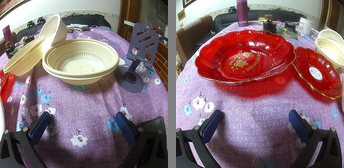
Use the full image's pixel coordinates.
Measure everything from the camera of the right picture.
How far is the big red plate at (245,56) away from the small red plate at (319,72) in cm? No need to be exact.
20 cm
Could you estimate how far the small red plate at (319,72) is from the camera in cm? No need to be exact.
17 cm
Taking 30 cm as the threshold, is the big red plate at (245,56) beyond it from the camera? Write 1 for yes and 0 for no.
0
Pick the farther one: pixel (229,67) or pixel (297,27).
pixel (297,27)
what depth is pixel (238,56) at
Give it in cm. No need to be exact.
18 cm
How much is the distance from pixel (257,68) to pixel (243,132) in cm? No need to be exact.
12 cm
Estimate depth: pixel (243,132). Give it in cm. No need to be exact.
9 cm
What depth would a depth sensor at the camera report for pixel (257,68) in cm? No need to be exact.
16 cm
